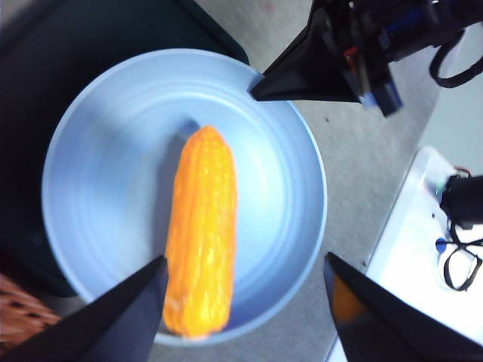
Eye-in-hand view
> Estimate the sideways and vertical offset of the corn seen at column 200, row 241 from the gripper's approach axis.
left by 3.1 centimetres and down by 4.0 centimetres
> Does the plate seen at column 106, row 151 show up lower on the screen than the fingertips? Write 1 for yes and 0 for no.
0
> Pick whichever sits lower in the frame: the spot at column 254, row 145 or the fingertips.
the fingertips
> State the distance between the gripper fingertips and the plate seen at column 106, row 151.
16.9 centimetres
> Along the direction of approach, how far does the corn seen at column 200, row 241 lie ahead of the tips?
8.4 centimetres
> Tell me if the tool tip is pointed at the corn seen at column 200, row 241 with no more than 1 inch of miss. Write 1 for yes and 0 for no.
0
